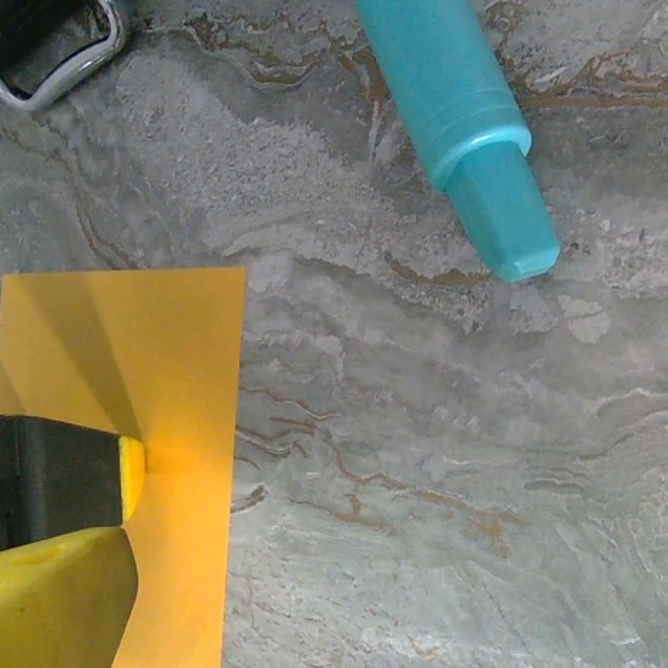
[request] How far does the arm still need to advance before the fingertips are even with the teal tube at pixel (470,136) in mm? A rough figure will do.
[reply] around 90 mm
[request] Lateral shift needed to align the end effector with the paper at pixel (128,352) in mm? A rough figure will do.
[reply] 130 mm left
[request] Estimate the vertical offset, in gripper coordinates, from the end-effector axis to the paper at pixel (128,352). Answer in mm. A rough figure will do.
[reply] 45 mm down
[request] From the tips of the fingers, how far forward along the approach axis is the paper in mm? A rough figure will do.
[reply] around 169 mm
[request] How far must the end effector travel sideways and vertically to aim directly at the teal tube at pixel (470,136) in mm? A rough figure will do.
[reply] 18 mm right, 58 mm up
